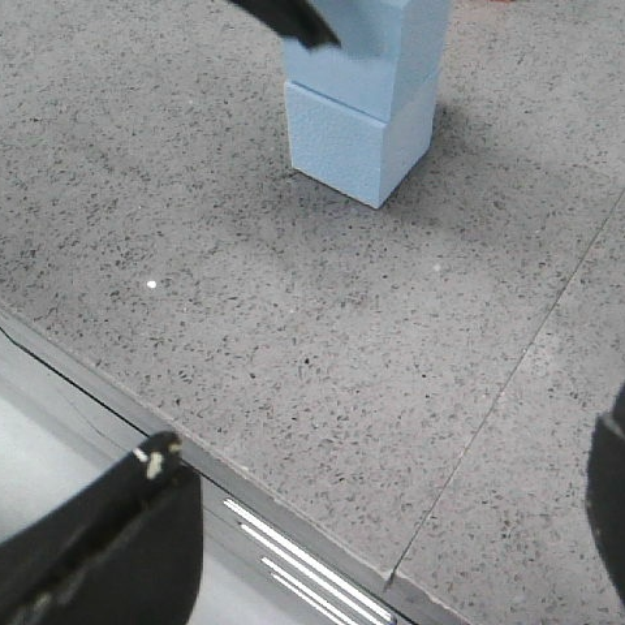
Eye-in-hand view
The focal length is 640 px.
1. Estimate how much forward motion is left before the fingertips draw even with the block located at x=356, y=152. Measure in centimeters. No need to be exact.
~24 centimeters
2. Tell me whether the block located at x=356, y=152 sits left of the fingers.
Yep
